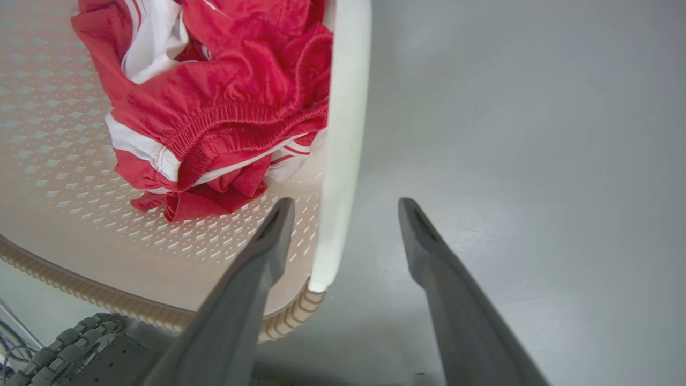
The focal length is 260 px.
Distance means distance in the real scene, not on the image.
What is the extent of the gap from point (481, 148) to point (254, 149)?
0.664 feet

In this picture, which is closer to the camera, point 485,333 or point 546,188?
point 485,333

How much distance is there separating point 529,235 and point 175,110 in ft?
1.087

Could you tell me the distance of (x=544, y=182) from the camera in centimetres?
23.9

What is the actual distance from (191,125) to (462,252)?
0.278 m

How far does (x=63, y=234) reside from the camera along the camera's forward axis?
20.5 centimetres

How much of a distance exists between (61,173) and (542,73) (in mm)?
444

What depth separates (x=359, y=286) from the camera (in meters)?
0.326

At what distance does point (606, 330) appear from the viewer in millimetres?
269

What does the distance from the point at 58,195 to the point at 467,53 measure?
0.386 m

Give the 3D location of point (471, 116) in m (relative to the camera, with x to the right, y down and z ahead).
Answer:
(0.118, -0.067, 0.237)

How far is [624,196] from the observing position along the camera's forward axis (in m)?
0.227

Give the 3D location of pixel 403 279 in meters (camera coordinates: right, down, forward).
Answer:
(0.073, 0.104, 0.307)

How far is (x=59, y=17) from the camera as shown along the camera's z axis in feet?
0.758

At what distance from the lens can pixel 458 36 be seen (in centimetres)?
21.7

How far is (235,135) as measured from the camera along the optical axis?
0.675 feet

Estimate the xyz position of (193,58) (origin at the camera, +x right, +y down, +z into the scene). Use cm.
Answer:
(-13.2, -11.8, 23.5)

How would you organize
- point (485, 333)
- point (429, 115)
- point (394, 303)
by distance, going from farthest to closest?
point (394, 303) → point (429, 115) → point (485, 333)

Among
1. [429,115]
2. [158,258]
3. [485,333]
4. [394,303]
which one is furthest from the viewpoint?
[394,303]

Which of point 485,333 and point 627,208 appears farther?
point 627,208

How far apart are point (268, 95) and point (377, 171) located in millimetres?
127

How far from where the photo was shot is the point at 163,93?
0.195 meters

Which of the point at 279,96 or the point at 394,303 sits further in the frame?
the point at 394,303
